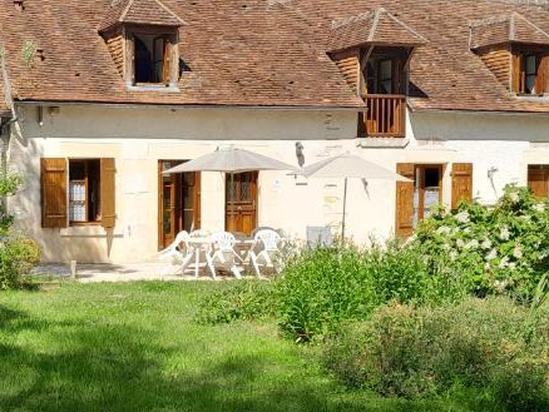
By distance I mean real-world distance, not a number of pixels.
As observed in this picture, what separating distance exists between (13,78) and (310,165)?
6.49 metres

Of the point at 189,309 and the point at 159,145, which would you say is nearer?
the point at 189,309

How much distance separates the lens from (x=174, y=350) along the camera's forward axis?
28.2 feet

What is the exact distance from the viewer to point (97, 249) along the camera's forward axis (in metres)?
17.7

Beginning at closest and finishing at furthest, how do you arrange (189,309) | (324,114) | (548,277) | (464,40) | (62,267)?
(548,277)
(189,309)
(62,267)
(324,114)
(464,40)

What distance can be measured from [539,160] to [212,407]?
17523mm

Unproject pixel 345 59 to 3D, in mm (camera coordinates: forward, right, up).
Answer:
(20827, 1496, 3197)

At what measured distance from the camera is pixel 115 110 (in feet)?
58.3

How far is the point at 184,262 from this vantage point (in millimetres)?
15642

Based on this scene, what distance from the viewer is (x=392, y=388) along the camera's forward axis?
715cm

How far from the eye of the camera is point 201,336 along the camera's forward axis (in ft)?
30.4

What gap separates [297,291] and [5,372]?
3.11 meters

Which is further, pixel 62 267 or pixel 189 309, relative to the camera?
pixel 62 267

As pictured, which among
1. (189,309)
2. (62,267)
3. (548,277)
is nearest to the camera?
(548,277)

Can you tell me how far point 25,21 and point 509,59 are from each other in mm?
11329

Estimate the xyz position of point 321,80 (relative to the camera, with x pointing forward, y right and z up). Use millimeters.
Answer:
(20220, 958, 2665)

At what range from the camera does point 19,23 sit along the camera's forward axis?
18.3 m

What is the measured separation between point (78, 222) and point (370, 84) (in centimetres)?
742

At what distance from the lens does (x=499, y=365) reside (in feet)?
23.6

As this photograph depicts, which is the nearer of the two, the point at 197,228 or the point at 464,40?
the point at 197,228

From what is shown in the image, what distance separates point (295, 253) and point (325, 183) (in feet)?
26.4

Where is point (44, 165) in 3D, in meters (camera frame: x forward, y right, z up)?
(17.07, -4.32, 0.77)

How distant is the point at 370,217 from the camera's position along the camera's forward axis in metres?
21.0
